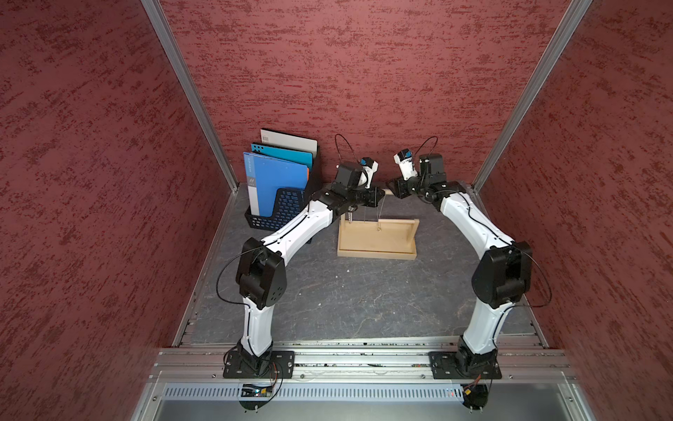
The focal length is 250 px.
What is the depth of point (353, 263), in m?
0.97
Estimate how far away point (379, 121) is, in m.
1.00
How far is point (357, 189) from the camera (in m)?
0.73
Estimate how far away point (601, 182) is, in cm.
66.7
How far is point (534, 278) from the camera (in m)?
0.89
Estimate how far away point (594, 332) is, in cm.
68.3
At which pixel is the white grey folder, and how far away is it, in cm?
(287, 141), 99.7 cm
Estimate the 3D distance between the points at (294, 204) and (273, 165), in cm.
15.5
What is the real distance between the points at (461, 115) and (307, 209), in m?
0.76
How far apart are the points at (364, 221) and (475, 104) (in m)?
0.61
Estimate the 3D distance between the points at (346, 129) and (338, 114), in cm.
7.0
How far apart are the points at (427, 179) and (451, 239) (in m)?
0.45
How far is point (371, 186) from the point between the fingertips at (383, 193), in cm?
10.8
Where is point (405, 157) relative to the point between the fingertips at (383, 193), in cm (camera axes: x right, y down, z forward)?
5.6, -10.7, -6.4
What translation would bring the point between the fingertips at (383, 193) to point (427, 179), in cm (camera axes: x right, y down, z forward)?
9.8, -3.1, -14.5
